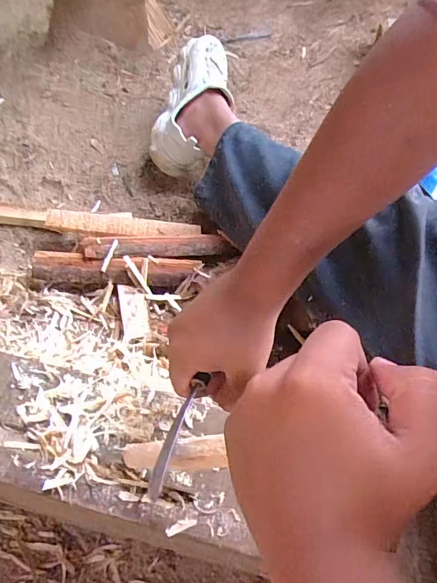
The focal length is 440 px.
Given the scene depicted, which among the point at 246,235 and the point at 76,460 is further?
the point at 246,235

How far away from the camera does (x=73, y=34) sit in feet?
3.187

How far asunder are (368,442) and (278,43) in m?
1.077

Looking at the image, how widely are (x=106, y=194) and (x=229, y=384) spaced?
521mm

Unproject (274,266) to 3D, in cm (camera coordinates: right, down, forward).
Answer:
(4.3, -1.9, 33.1)

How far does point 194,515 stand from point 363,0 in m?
1.301

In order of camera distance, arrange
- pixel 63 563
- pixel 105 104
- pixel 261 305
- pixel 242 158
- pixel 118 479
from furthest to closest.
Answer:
pixel 105 104 > pixel 242 158 > pixel 63 563 > pixel 118 479 > pixel 261 305

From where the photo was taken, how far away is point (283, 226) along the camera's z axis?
324 mm

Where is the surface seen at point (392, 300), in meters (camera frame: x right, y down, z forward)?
(0.183, 0.009, 0.461)

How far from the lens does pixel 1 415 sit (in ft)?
1.375

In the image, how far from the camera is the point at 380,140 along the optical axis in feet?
0.975

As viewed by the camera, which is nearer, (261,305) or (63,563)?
(261,305)

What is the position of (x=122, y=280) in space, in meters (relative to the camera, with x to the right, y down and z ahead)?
(-0.139, -0.016, 0.634)

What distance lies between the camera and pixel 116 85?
93.8 centimetres

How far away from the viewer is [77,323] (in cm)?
61.4

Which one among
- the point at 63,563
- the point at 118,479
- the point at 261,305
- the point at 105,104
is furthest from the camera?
the point at 105,104

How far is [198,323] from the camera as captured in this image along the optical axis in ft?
1.178

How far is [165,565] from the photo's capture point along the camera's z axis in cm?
45.3

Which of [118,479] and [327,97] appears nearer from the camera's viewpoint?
[118,479]

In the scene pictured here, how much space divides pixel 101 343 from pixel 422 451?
0.478 m

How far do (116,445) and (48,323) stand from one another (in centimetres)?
26.3

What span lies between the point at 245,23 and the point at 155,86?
1.116 ft

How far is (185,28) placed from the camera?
1.074 meters
